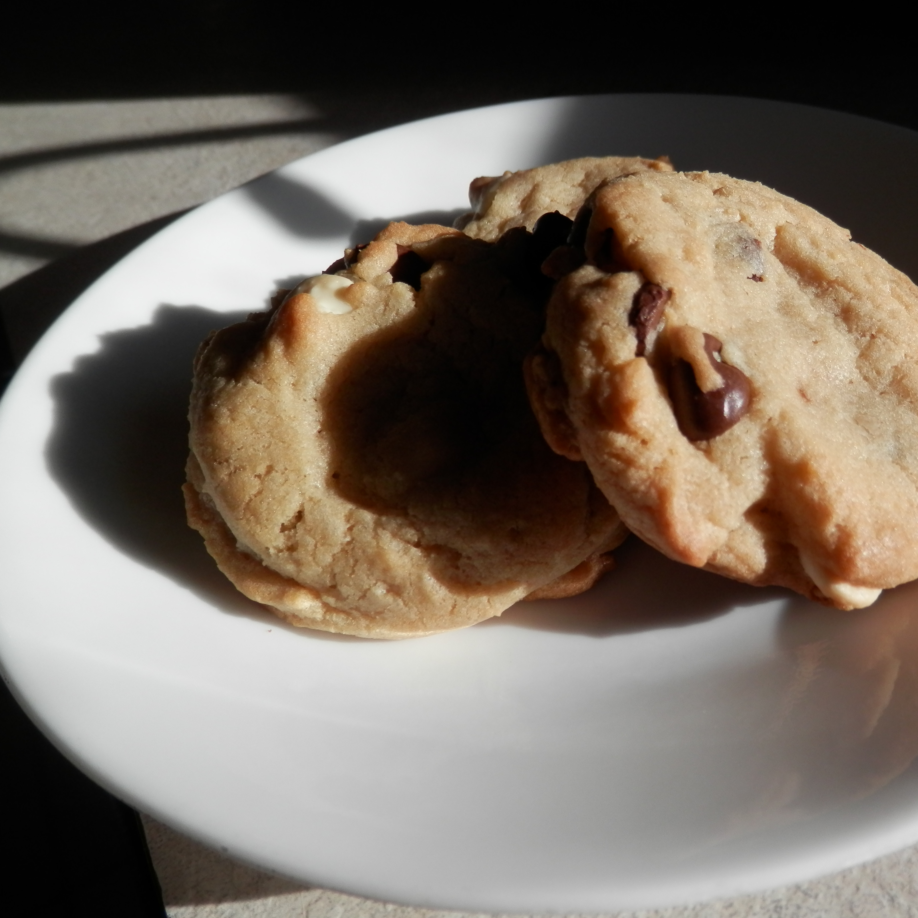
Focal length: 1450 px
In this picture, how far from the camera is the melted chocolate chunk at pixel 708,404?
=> 0.208 metres
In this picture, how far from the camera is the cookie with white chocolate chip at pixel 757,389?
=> 0.216 metres
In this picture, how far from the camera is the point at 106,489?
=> 0.246 metres
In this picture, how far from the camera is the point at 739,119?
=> 0.313 metres
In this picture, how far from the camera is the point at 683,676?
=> 0.228 metres
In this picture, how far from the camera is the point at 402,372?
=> 0.234 metres
